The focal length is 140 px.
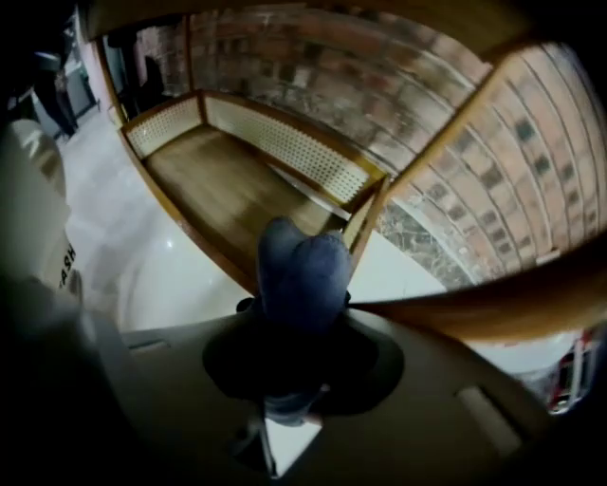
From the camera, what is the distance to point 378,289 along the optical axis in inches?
16.07

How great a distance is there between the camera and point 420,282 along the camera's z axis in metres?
0.419

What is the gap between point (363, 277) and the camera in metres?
0.419

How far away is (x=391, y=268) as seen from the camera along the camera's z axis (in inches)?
16.94
